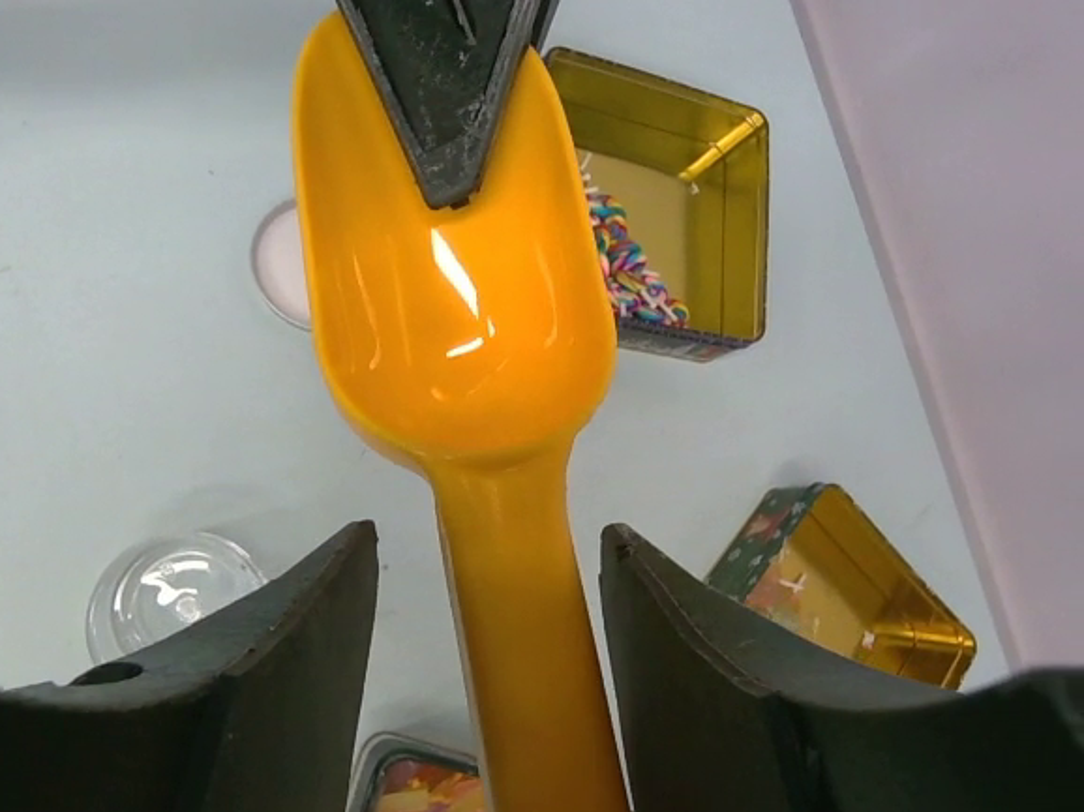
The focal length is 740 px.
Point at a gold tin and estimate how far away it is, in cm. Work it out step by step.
Position in the image: (677, 150)
Edges: (652, 76), (724, 354)
Size in pixels = sqrt((724 - 652)^2 + (354 - 76)^2) = 287 px
True size ≈ 18.9 cm
Distance from the camera = focal length * true size / size in pixels = 740 * 18.9 / 287 = 48.7 cm
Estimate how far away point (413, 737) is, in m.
0.430
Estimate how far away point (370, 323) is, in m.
0.155
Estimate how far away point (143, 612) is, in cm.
39.0
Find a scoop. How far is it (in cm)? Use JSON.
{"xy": [466, 336], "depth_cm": 16.0}
